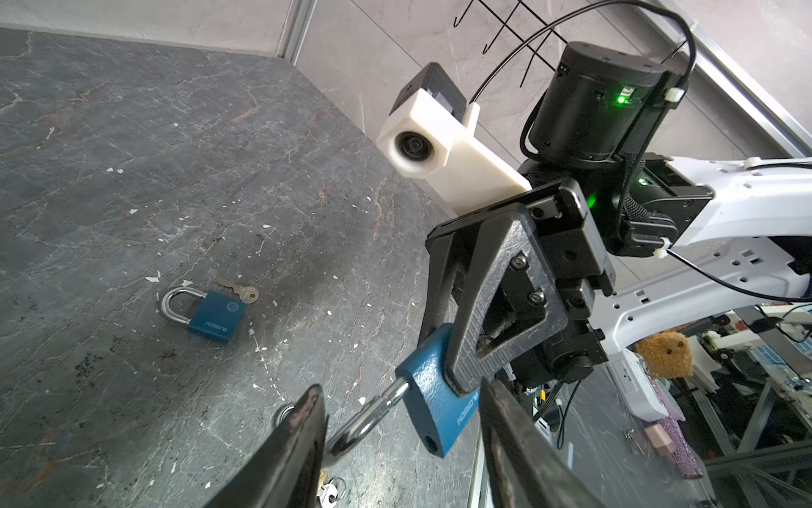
[request] Which way should the blue padlock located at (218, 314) slide to reach the farther side edge of the photo, left or right?
1: right
2: left
[reply] 1
[request] Fill the blank with left or right so the sentence is incorrect for the camera view: 'The gripper is not to the ___ of the blue padlock.'
1: left
2: right
[reply] 2
